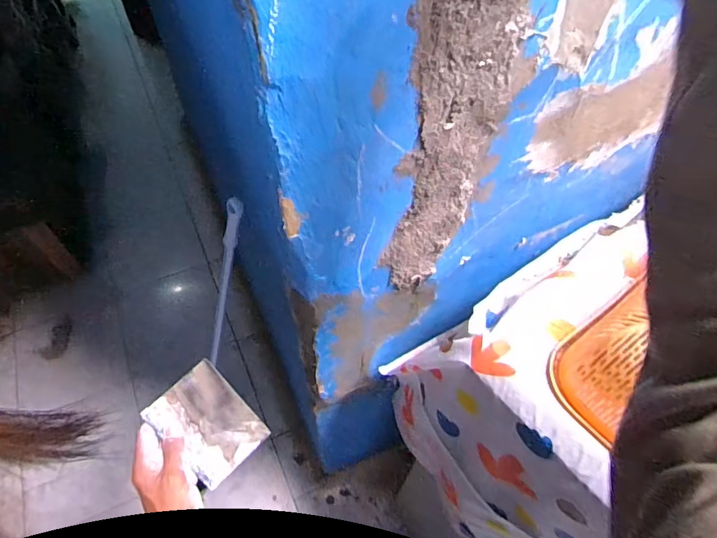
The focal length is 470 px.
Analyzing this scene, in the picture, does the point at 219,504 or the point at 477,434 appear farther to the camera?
the point at 219,504

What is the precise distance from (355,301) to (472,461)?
27.7 centimetres

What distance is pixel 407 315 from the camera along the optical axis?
0.743 meters

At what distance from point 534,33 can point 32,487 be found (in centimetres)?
187.6

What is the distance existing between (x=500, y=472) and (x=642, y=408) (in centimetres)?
38.5

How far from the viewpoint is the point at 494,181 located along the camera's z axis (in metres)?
0.560

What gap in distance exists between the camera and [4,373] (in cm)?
166.9

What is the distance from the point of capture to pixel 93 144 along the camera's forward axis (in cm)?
183.2

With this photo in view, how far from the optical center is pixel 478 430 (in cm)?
61.9

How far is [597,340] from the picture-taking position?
19.30 inches

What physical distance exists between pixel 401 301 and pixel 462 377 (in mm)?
146

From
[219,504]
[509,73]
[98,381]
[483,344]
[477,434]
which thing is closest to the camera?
[509,73]

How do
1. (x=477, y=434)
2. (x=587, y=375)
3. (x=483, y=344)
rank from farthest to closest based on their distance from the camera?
(x=477, y=434) → (x=483, y=344) → (x=587, y=375)

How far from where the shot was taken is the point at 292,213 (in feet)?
1.342

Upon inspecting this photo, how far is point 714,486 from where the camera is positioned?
241 mm

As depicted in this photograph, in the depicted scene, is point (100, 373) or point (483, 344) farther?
point (100, 373)

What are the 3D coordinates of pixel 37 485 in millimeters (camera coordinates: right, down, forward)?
(-1074, 725, 1479)

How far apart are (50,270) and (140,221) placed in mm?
406

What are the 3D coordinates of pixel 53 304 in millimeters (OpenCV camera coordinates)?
(-1263, 146, 1836)

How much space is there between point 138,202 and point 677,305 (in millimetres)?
2018

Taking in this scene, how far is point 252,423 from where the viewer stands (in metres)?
0.541

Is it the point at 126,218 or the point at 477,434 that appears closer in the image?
the point at 477,434

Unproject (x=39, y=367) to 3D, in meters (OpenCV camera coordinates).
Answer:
(-1.276, 0.392, 1.772)
